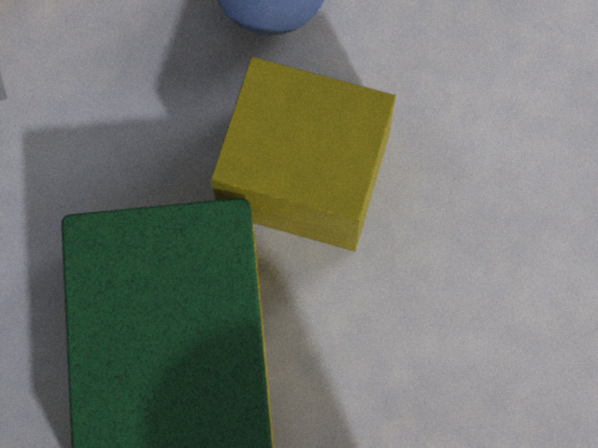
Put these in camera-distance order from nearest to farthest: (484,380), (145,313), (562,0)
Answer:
(145,313) < (484,380) < (562,0)

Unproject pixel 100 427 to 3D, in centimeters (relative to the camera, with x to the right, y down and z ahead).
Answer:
(-6.3, 6.4, 39.9)

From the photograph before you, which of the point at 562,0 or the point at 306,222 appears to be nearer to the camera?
the point at 306,222

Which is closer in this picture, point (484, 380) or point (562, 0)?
point (484, 380)

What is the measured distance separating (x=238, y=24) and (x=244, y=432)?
0.15 meters

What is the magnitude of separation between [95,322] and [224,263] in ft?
0.15

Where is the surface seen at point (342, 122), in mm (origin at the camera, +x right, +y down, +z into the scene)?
(14, -34, 423)

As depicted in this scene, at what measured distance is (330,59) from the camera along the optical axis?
473 millimetres

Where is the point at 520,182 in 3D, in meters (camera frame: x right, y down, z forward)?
(0.080, -0.015, 0.458)

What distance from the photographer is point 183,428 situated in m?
0.40

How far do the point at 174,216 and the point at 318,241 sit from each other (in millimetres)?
59

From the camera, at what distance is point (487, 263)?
450 mm

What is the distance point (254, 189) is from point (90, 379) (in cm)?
8.1

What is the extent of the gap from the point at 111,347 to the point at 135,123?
9.7 cm

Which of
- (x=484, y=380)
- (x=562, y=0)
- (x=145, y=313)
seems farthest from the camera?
(x=562, y=0)

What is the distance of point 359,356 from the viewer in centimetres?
44.1

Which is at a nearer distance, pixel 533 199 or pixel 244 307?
pixel 244 307

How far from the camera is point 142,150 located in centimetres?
46.3

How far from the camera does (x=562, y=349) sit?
44.1 cm

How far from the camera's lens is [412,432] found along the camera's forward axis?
434 mm

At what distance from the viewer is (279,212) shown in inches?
16.97

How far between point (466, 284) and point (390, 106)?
7.1 centimetres

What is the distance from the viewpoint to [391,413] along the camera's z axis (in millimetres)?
436
